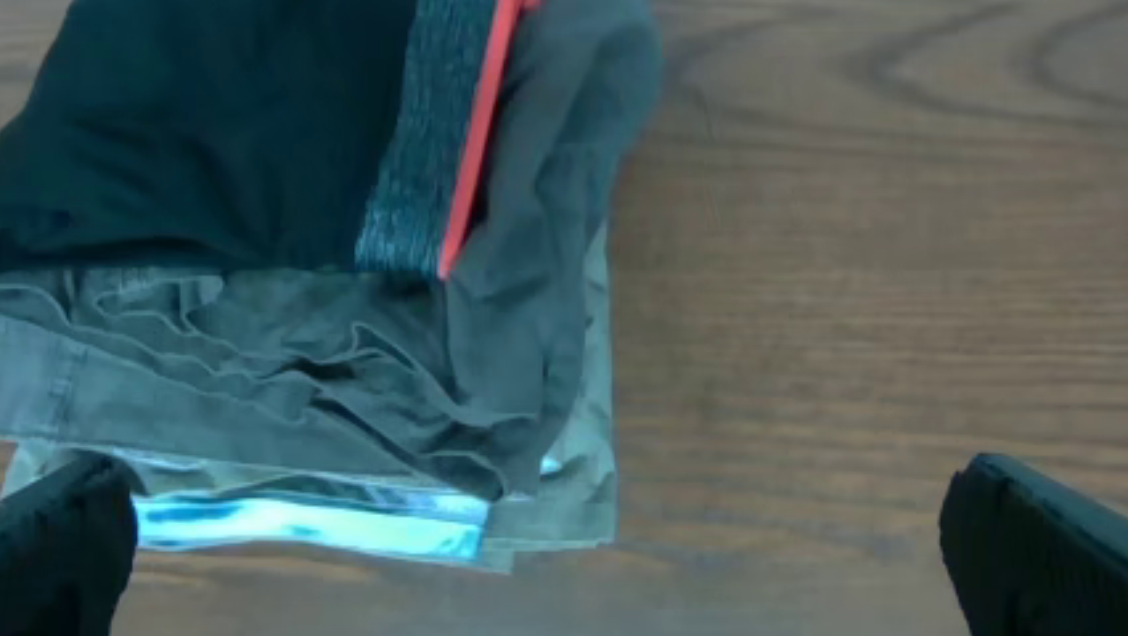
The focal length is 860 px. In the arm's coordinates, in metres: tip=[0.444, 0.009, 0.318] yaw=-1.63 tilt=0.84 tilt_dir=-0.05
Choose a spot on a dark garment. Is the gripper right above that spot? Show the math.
Dark garment: pixel (250, 128)
Spot straight below the gripper: (544, 532)
Gap right in the image ≈ -0.134 m
Gap up in the image ≈ 0.168 m
Image right, in the arm's axes = (cos(yaw), sin(yaw)) = (cos(-1.63), sin(-1.63)) = (-0.059, -0.998)
Image up, in the arm's axes = (-sin(yaw), cos(yaw)) = (0.998, -0.059)
Move = gap right * image right + gap up * image up = -0.134 * (-0.059, -0.998) + 0.168 * (0.998, -0.059) = (0.176, 0.124) m
Target = tip + move = (0.444, 0.009) + (0.176, 0.124) = (0.620, 0.133) m
Distance to move = sqrt(0.176^2 + 0.124^2) = 0.215 m
Lined up (within 0.02 m)? 0.215 >= 0.02, so no
